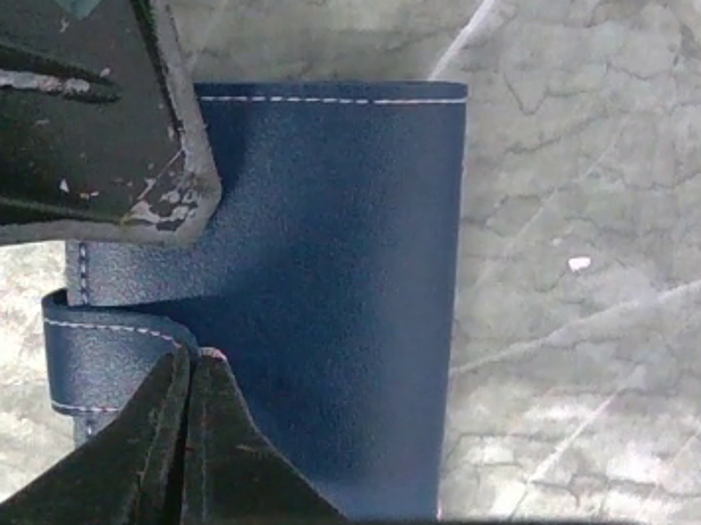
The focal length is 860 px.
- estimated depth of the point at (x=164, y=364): 14cm
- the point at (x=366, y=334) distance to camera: 16cm
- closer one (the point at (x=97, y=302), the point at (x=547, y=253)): the point at (x=97, y=302)
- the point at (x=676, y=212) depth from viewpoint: 19cm
